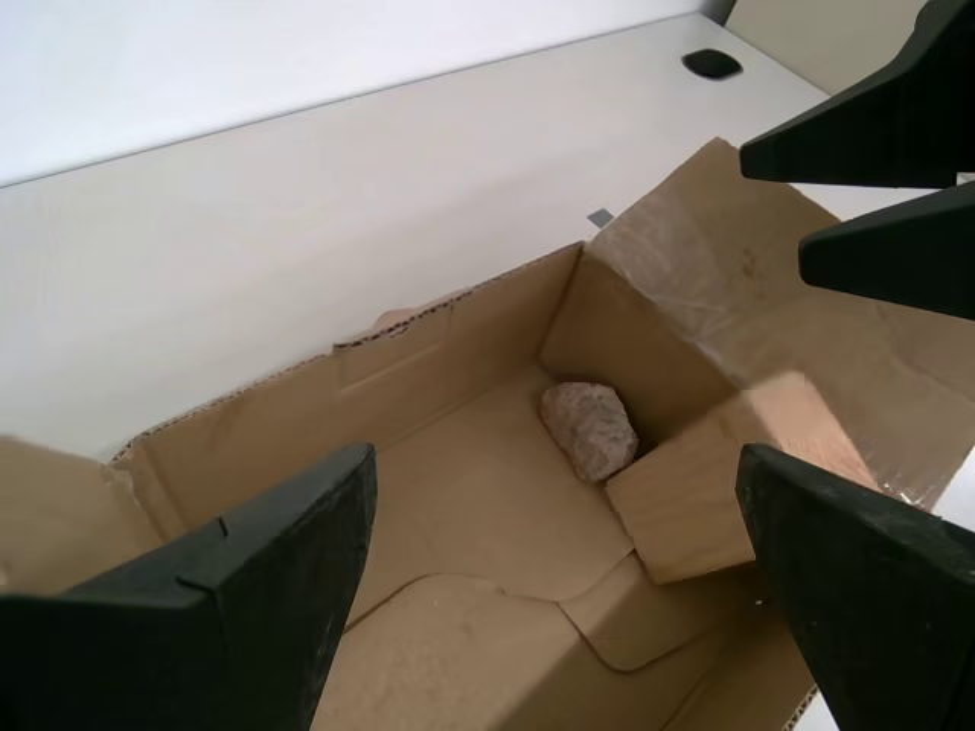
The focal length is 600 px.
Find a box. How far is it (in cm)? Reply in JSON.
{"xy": [509, 609], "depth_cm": 29.0}
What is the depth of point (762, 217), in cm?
25.7
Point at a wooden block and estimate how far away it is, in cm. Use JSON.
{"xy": [675, 503], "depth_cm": 28.0}
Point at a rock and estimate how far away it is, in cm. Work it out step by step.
Position in the image: (584, 414)
Opposite edges: (564, 384), (618, 469)
Span in the image = sqrt((618 - 564)**2 + (469 - 384)**2) = 101 px
Physical span ~ 5.6 cm
Distance = focal length * physical span / span in the image = 600 * 5.6 / 101 = 33.3 cm
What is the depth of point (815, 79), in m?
0.729
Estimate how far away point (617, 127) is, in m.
0.577
